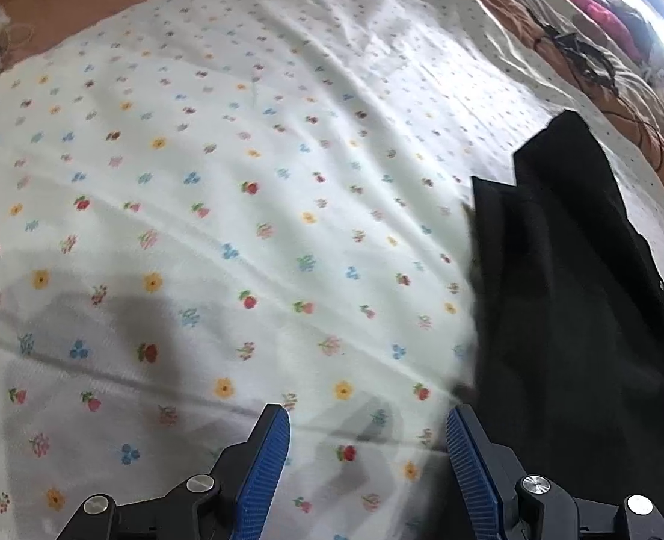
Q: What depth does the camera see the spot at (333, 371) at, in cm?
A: 15.0 centimetres from the camera.
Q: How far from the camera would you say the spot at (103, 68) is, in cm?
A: The camera is 19.4 centimetres from the spot at (103, 68).
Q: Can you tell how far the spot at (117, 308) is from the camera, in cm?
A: Somewhere near 12.6 centimetres.
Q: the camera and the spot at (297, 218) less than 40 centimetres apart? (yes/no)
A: Yes
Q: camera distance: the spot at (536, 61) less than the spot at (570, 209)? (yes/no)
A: No
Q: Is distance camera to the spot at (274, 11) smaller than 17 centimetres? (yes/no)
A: No
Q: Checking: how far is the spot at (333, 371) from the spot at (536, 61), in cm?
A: Approximately 71.6 centimetres.
